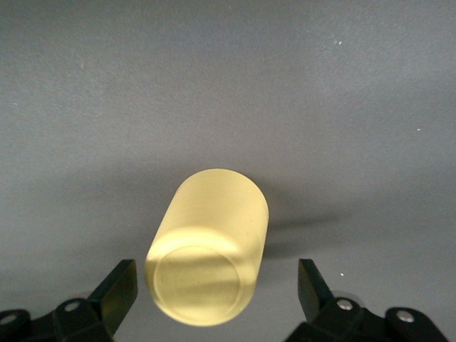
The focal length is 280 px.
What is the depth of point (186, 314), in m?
0.14
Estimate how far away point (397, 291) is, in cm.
22.1
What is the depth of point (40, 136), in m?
0.20
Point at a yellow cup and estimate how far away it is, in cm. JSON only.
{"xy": [203, 260], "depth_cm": 12.6}
